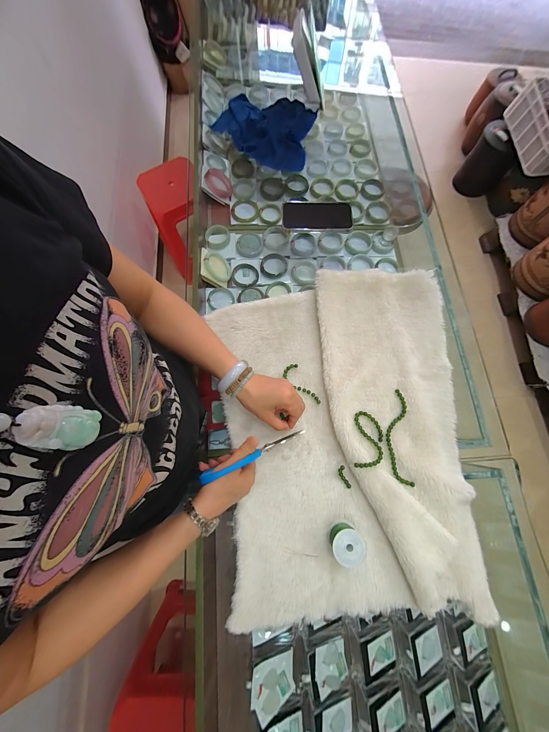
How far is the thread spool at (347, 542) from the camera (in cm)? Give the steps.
Edges: (345, 522), (345, 568)
Physical size ≈ 7.1 cm
Size in the image = 568 − 522 = 46 px
Focal length ≈ 250 px
Distance from the camera = focal length × physical size / size in the image = 250 × 7.1 / 46 = 38.6 cm
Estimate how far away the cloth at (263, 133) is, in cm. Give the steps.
Edges: (209, 127), (305, 152)
Physical size ≈ 26.0 cm
Size in the image = √((305 − 209)² + (152 − 127)²) = 99 px
Distance from the camera = focal length × physical size / size in the image = 250 × 26.0 / 99 = 65.7 cm
